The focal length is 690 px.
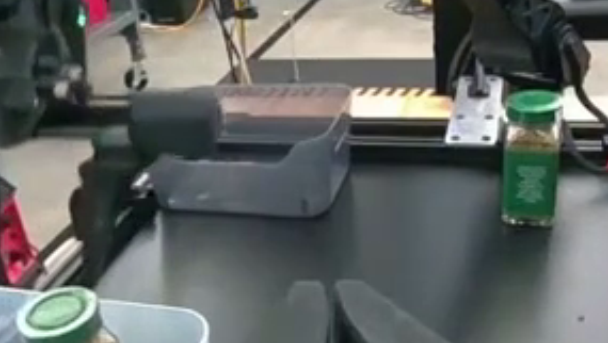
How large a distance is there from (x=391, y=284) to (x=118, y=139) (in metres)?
0.28

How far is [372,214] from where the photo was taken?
63.8cm

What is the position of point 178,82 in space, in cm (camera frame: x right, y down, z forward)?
(-66.6, -46.9, 361.8)

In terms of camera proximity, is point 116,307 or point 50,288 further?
point 50,288

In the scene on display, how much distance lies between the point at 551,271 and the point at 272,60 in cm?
333.5

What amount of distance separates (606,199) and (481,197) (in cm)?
10.6

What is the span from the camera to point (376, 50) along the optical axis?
3.72 meters

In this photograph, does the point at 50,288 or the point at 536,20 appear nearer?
the point at 50,288

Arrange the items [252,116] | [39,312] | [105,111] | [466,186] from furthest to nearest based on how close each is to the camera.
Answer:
[252,116], [466,186], [39,312], [105,111]

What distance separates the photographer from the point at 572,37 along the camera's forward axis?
0.64 meters

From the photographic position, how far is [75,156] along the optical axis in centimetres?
296.0

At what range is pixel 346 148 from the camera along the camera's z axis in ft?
2.28

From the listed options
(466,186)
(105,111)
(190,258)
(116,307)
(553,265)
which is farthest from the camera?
(466,186)

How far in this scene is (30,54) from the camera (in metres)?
0.29

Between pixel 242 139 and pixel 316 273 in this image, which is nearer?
pixel 316 273

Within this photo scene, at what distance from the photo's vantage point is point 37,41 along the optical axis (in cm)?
29.6

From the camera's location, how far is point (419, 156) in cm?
71.9

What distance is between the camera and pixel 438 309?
50.8cm

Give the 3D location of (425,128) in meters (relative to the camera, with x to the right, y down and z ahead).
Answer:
(0.130, -0.045, 0.756)

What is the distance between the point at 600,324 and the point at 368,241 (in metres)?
0.20

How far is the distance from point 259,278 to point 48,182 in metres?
2.42

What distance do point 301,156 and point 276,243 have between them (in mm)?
80

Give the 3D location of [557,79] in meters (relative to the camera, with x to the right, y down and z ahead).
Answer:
(0.231, -0.083, 0.647)
